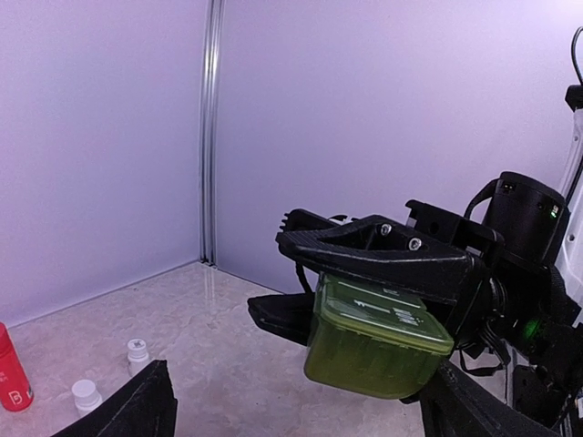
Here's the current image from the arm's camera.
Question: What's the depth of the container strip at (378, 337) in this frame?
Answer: 0.078 m

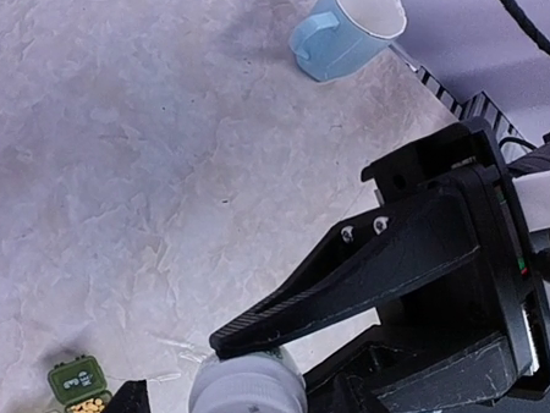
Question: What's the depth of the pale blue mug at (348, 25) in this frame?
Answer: 0.352 m

